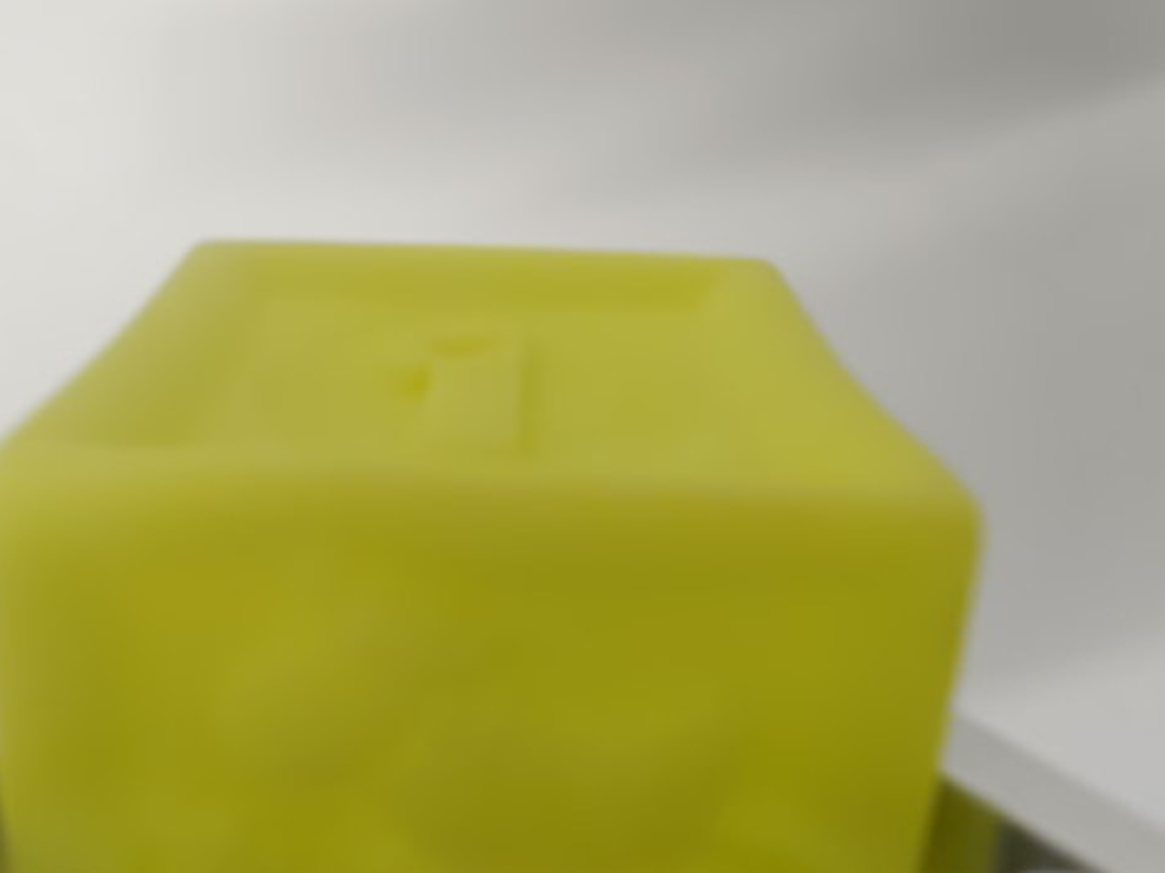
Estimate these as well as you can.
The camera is 29.9cm above the table.
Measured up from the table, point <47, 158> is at 0.0cm.
